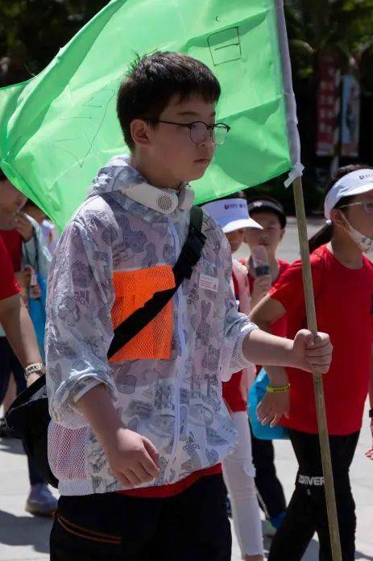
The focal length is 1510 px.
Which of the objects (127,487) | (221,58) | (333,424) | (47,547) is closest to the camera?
(127,487)

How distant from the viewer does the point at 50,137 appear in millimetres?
4311

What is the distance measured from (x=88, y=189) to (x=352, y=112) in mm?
33343

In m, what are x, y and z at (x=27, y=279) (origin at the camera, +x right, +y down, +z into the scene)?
(-0.85, 0.00, 8.16)

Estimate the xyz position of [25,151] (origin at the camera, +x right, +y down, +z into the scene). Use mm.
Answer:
(-454, -361, 4333)

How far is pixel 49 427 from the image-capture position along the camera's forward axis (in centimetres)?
394

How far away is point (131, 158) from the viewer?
12.8ft

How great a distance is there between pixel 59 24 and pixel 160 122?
31204 mm

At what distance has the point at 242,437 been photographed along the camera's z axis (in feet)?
21.1

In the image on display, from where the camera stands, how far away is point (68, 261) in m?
3.70

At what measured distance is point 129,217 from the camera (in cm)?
380

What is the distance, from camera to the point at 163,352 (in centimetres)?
377

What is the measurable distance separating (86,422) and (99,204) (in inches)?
21.1

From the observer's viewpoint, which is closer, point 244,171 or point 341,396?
point 244,171

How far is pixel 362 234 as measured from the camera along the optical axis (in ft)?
17.9

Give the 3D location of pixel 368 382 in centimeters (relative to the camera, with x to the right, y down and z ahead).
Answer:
(70, 39, 575)

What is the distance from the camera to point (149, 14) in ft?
14.1

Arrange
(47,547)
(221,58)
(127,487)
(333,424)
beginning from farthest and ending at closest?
(47,547) → (333,424) → (221,58) → (127,487)

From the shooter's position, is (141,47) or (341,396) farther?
(341,396)

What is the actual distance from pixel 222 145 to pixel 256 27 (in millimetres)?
332

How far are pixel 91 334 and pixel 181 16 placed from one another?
1.09 metres

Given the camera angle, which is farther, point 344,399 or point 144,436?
point 344,399

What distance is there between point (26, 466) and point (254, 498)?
2.84 meters
